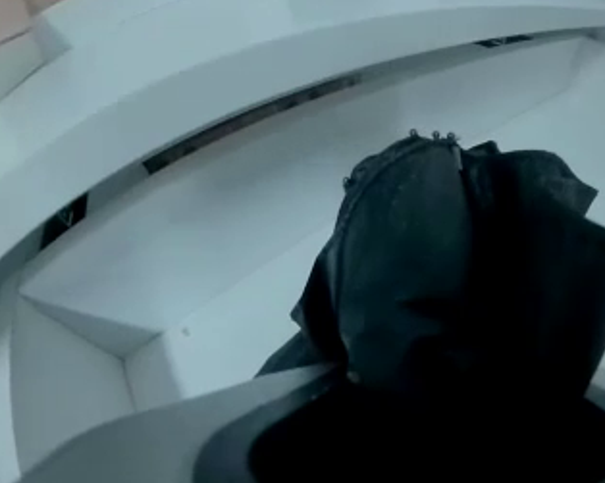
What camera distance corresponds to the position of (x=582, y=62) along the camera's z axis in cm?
20.8

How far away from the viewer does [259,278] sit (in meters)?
0.188

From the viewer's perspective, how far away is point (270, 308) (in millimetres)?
173

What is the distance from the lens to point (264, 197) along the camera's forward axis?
6.59 inches

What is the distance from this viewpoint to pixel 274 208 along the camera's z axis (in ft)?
0.572
